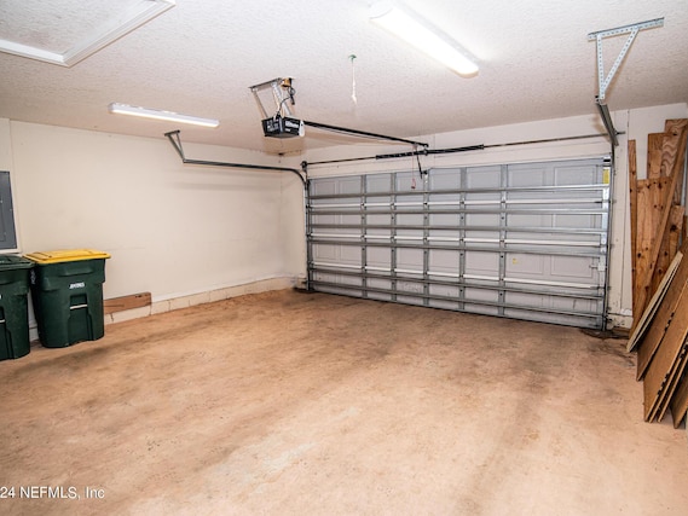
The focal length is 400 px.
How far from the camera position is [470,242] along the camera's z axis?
18.7 feet

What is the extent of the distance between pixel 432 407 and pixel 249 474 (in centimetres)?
139

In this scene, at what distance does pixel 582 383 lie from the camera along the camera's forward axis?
131 inches

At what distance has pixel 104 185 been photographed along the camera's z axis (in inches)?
214

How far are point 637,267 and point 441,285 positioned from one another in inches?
96.7

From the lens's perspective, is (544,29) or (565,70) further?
(565,70)

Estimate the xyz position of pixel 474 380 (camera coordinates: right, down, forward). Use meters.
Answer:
(1.14, 1.06, 3.46)

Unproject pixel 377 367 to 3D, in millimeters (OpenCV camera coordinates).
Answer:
(325, 1038, 3776)

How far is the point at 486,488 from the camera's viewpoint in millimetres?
2111

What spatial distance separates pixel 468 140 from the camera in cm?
558

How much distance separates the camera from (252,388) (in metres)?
3.41

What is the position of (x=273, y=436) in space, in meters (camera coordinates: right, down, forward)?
(-0.46, 1.18, 2.67)

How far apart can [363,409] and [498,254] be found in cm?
340

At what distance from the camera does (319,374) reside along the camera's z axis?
3664 mm

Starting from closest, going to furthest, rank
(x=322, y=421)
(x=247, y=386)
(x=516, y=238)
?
(x=322, y=421)
(x=247, y=386)
(x=516, y=238)

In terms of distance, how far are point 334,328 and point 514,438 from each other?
9.31 ft

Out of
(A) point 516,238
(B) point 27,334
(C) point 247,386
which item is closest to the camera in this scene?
(C) point 247,386

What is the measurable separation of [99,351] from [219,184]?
3318 millimetres

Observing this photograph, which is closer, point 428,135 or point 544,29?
point 544,29

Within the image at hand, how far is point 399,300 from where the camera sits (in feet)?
21.3

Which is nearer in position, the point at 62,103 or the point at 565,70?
the point at 565,70

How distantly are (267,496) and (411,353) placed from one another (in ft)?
7.68

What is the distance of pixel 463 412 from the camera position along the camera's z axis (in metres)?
2.90
